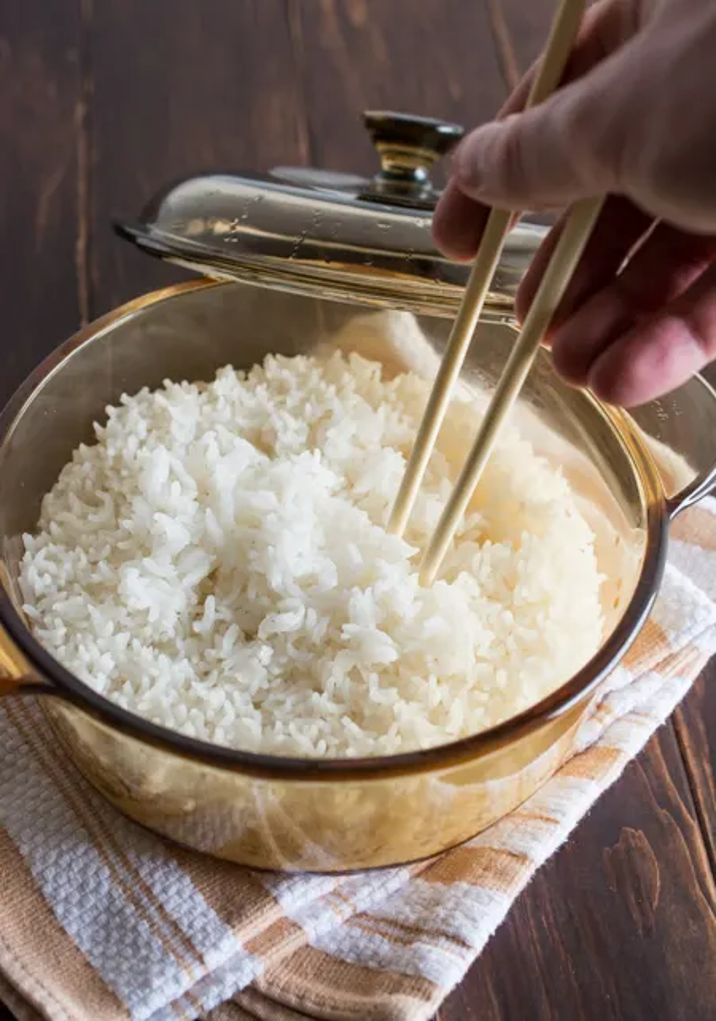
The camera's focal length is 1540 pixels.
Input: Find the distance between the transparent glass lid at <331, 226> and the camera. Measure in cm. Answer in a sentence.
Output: The transparent glass lid at <331, 226> appears at a camera distance of 60.9 cm.
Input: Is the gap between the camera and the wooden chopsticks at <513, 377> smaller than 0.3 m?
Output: no
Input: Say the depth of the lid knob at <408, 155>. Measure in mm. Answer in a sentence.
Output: From where the picture was taken, the lid knob at <408, 155> is about 644 mm away.
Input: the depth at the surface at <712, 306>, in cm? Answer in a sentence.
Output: The depth of the surface at <712, 306> is 55.6 cm.
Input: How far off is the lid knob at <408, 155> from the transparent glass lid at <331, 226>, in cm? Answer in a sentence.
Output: The lid knob at <408, 155> lies at a distance from the transparent glass lid at <331, 226> of about 5.9 cm.
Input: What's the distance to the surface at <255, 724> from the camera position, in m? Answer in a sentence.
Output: From the viewpoint of this photo, the surface at <255, 724> is 0.556 m away.
